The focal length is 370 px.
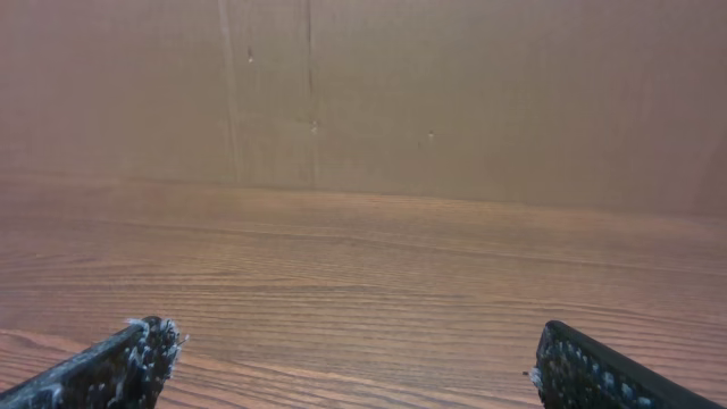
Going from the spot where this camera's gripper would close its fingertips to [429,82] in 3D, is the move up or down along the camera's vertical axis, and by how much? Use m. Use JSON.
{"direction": "up", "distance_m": 0.218}

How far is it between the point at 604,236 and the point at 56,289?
2.257 ft

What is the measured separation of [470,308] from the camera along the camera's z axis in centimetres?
37.9

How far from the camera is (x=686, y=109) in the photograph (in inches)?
20.56

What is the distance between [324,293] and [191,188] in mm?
401

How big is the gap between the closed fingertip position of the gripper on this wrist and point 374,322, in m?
0.28

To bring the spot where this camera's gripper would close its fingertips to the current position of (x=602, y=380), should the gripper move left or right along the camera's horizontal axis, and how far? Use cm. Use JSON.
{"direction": "right", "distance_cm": 4.7}

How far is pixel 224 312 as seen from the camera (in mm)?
371

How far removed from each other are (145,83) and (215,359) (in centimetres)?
52.1

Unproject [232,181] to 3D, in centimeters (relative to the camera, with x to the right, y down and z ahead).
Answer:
(-23.6, -3.9, 67.7)

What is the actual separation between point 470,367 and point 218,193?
0.50 meters

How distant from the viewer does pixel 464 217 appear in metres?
0.56

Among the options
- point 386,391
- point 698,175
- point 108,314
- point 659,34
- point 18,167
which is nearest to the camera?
point 386,391

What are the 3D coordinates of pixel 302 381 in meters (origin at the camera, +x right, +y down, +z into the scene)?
(-0.047, 0.146, 0.299)

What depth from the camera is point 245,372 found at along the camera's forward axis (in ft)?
1.01

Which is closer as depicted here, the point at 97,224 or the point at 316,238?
the point at 316,238

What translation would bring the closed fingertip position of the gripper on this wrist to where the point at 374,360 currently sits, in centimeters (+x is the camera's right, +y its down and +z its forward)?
(1.2, 10.2, 22.4)

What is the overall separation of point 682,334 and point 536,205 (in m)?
0.29

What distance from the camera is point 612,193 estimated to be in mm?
584

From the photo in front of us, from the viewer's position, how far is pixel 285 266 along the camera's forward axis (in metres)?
0.45

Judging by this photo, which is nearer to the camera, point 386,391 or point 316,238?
point 386,391

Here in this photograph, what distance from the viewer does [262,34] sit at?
0.57m

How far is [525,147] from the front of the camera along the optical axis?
1.889 feet

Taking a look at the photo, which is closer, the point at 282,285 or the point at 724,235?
the point at 282,285

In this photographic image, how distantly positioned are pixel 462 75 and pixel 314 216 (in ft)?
1.01

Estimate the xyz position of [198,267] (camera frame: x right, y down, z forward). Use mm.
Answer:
(-196, 78, 443)

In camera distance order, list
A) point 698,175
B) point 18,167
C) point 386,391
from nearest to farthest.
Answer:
point 386,391 → point 698,175 → point 18,167
